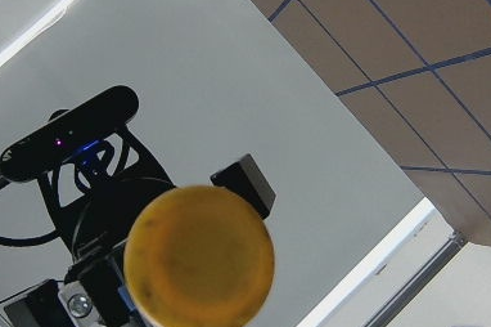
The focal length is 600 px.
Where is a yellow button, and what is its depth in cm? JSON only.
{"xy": [198, 246], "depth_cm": 15.2}
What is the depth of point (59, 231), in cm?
33.9
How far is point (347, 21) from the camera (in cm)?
107.8
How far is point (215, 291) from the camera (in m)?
0.149
